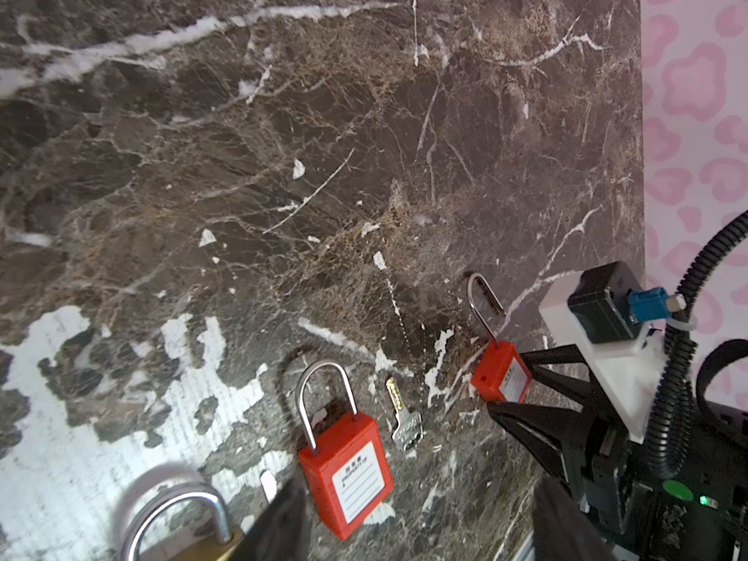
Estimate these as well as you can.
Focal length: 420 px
Q: To drag the silver shackle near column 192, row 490 away from the red padlock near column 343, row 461, should I pull it leftward in the picture?
A: yes
Q: If the true camera distance of the small silver key near column 406, row 435 were mistakenly recorded as the distance of the silver shackle, would the recorded value for the silver shackle be too low or too high?
A: too high
Q: Which half of the picture would contain the silver shackle, left or right, after a flip that keeps the left and right edges where they are?
A: left
Q: If a ripple spread out evenly in all directions from the camera, which object would it pass first, the silver shackle or the small silver key near column 406, row 435?
A: the silver shackle
